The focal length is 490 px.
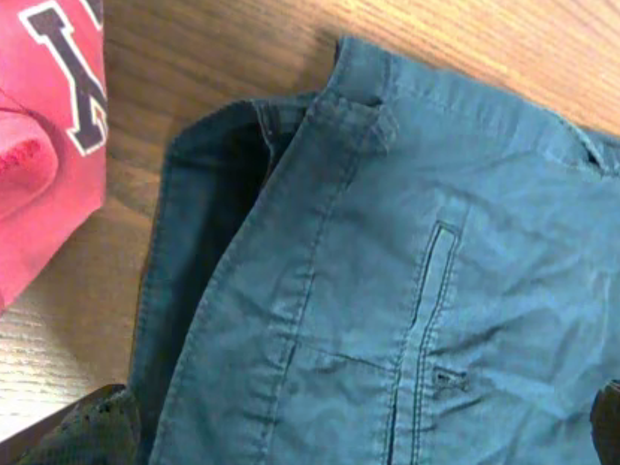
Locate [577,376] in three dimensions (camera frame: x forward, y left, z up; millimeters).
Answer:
(248, -146, -78)

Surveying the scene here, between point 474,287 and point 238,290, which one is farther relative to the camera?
point 474,287

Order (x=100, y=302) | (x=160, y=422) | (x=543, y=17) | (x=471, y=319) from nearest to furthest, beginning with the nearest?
(x=160, y=422) < (x=100, y=302) < (x=471, y=319) < (x=543, y=17)

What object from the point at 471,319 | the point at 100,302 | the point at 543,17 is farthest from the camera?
the point at 543,17

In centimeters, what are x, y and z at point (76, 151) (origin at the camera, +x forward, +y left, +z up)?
(16.5, 7.4, 2.6)

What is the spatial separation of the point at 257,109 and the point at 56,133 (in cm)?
6.4

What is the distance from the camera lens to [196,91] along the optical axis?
21.1 centimetres

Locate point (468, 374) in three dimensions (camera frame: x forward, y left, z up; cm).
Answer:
(21.9, -7.4, -6.6)

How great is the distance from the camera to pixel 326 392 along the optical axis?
191 millimetres

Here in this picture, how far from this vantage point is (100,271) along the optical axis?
0.630 feet

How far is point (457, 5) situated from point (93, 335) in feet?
0.812

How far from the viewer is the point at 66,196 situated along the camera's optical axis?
0.167 metres

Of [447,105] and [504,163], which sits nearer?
[447,105]

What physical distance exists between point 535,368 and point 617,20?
0.855ft

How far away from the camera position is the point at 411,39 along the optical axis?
0.254 meters

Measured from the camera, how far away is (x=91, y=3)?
0.161 metres

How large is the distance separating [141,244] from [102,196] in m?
0.027

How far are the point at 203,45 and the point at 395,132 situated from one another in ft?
0.296

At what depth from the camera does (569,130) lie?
0.791 feet

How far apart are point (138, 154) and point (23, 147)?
0.051m

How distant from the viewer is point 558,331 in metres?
0.247

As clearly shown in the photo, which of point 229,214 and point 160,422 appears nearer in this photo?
point 160,422

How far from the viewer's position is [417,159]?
208mm
